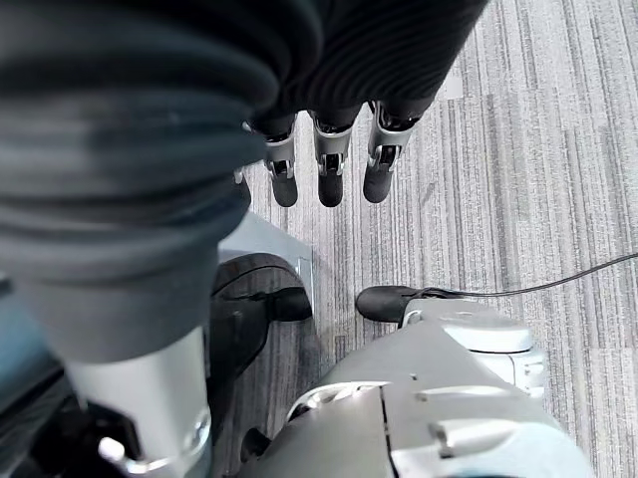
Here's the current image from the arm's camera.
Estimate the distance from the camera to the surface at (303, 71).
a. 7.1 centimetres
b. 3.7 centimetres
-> a
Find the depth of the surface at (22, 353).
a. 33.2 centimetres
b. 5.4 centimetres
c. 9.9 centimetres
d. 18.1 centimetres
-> c
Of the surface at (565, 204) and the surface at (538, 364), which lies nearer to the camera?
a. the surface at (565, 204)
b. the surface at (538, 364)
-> b
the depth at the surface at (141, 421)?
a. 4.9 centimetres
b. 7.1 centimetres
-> b
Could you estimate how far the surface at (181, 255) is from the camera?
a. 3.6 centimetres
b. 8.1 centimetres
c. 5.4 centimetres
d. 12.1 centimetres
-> c
